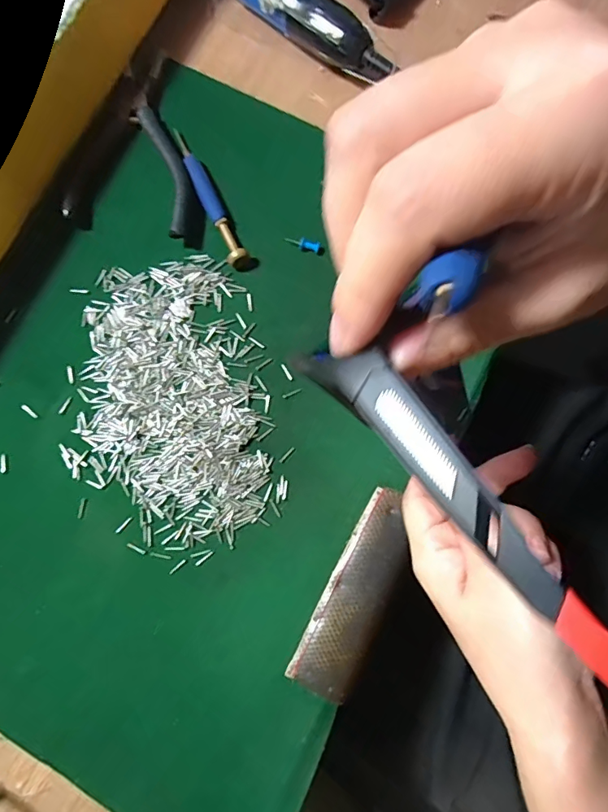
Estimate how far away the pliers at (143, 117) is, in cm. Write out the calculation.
Edge pixels: (162, 52), (80, 227)
Actual span parallel to the image plane ≈ 13.2 cm
Span in pixels = √((162 - 80)² + (227 - 52)²) = 193 px
Focal length ≈ 480 px
Distance = focal length × actual span / span in pixels = 480 × 13.2 / 193 = 32.8 cm
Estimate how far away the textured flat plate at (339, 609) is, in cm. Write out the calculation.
Edge pixels: (399, 493), (307, 689)
Actual span parallel to the image plane ≈ 12.5 cm
Span in pixels = √((399 - 307)² + (689 - 493)²) = 217 px
Distance = focal length × actual span / span in pixels = 480 × 12.5 / 217 = 27.6 cm
